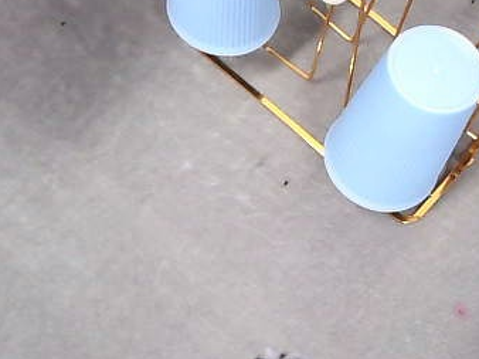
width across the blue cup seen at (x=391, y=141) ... 6.8 centimeters
